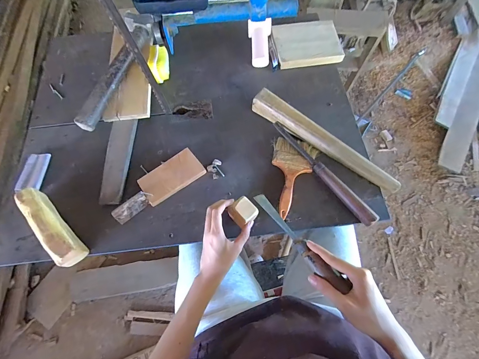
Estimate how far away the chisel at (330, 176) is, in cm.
53.3
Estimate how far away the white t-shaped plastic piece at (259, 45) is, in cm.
67.8
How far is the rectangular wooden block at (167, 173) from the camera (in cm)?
53.9
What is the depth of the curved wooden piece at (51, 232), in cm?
48.1
